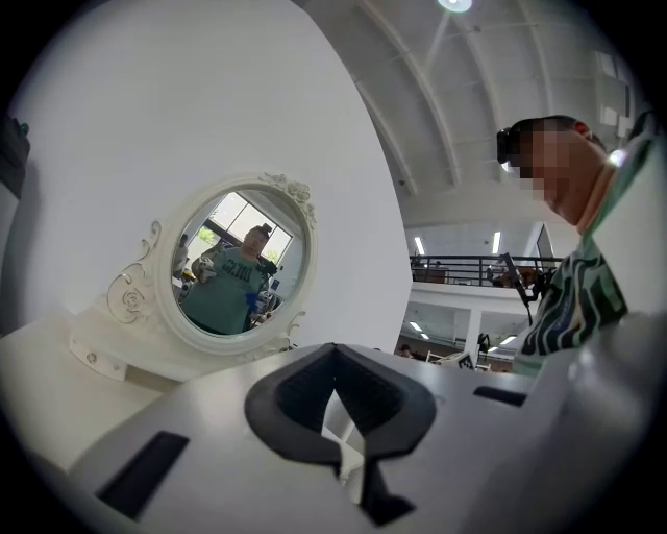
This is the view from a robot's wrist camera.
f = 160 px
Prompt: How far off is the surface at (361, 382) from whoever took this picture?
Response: The camera is 0.08 meters from the surface at (361, 382).

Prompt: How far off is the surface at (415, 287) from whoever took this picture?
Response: The camera is 3.77 meters from the surface at (415, 287).

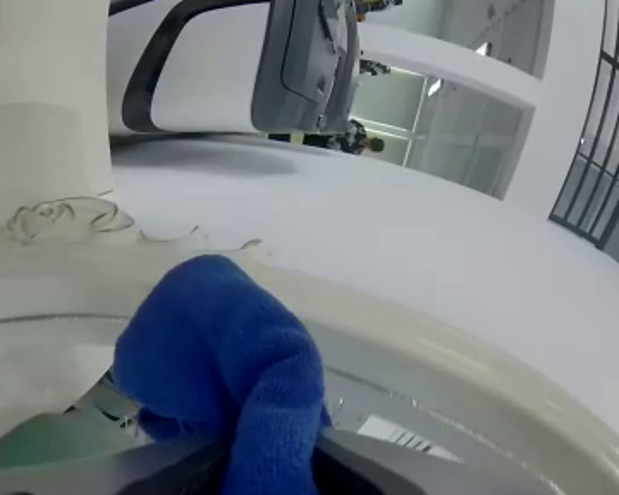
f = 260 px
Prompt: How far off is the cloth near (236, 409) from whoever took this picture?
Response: The camera is 0.08 meters from the cloth near (236, 409).

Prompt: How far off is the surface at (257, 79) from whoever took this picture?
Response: The camera is 0.49 meters from the surface at (257, 79).

